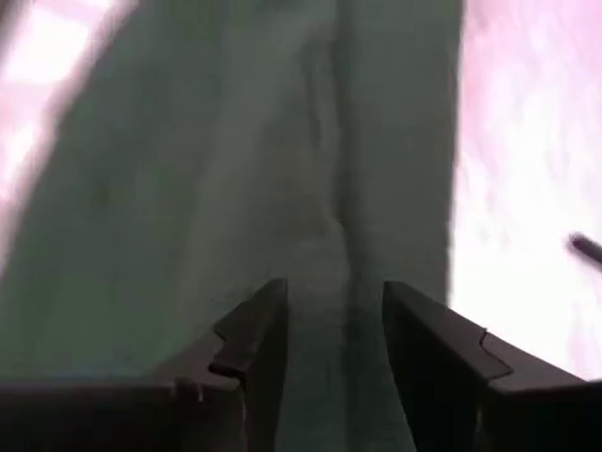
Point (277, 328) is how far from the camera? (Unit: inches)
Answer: approx. 3.3 inches
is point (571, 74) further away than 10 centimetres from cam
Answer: yep
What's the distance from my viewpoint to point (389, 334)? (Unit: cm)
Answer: approx. 9.7 centimetres
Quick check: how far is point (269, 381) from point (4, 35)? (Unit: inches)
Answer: approx. 11.7 inches
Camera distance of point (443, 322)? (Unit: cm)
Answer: approx. 7.8 centimetres
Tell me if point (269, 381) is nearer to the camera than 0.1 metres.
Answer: yep
